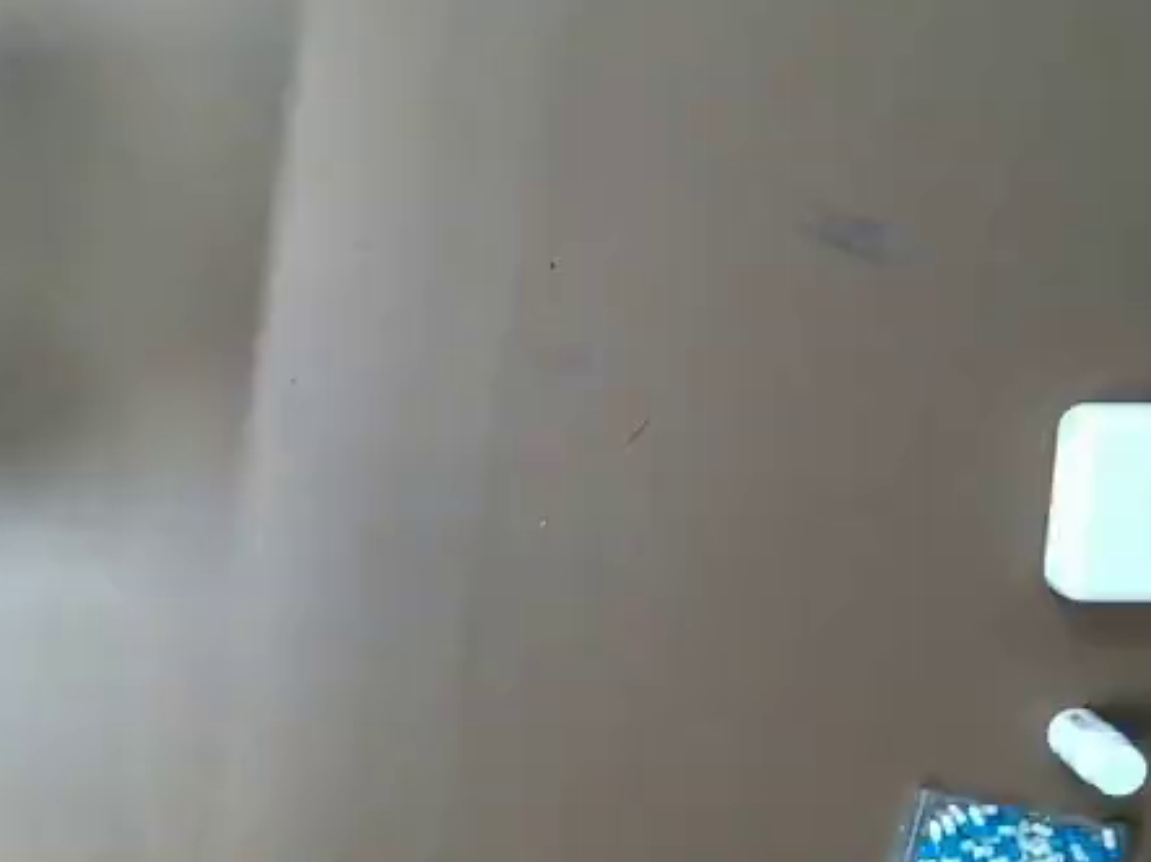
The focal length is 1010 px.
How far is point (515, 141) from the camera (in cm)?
52.4
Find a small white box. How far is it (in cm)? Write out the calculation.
Location: (1131, 510)
Opposite edges: (1130, 403), (1130, 601)
Apparent span = 601 - 403 = 198 px
Real span ≈ 10.7 cm
Distance from the camera = focal length * real span / apparent span = 1010 * 10.7 / 198 = 54.6 cm
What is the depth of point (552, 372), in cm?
55.0
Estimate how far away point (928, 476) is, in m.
0.567
